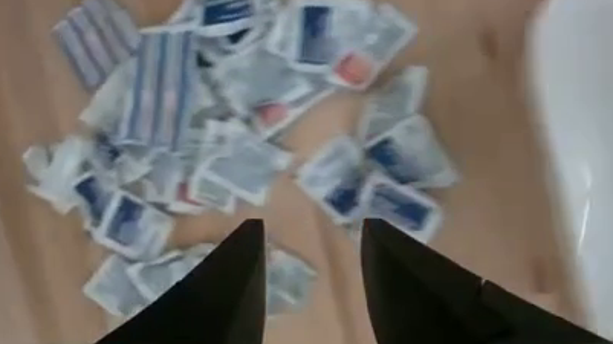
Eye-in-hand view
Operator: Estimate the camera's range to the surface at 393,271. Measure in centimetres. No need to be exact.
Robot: 9
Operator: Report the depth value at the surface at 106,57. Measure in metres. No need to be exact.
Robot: 0.35
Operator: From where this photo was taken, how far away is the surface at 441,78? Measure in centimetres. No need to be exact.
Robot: 31
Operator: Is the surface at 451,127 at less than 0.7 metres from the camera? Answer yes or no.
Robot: Yes
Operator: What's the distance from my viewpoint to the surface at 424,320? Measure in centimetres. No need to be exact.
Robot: 8
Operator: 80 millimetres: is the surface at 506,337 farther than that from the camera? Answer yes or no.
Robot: No
